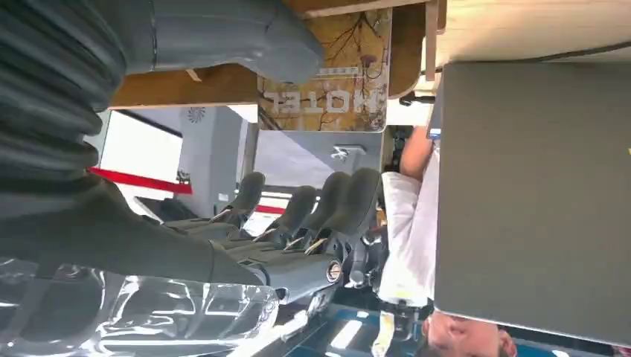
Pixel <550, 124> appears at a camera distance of 11 in.
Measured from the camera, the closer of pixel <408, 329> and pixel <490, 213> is pixel <490, 213>.
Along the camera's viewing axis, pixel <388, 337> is 76 in out.
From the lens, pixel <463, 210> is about 10 in away.
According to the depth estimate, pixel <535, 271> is 9 in from the camera.
